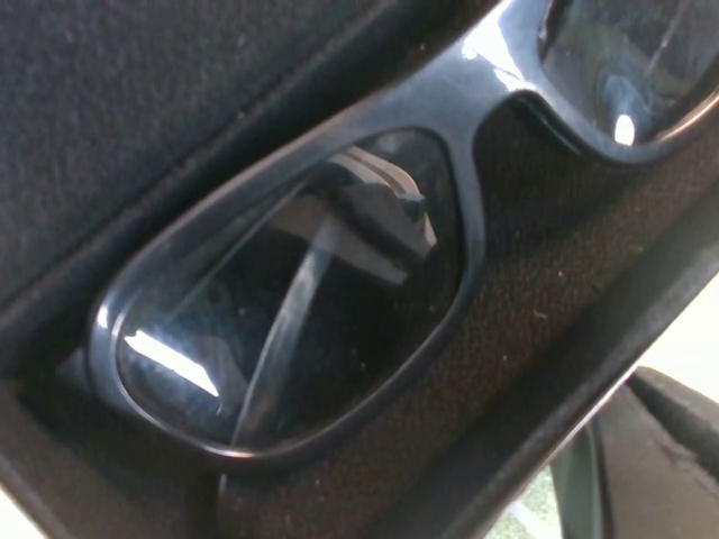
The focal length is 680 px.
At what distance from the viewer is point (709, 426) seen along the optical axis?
0.091 m

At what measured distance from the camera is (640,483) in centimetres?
7.9

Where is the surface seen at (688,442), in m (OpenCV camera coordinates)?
(0.043, 0.021, 0.088)

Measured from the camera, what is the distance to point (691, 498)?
76 mm

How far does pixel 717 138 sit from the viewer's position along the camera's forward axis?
10.9 cm

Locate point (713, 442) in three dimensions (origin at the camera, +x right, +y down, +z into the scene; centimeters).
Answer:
(4.6, 2.1, 8.7)

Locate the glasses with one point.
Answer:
[337, 258]

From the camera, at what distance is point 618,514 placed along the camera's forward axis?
72mm

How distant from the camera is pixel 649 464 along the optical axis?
0.083 m

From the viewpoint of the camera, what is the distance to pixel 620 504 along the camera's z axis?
0.074m

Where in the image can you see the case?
[146,102]

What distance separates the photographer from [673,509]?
73mm
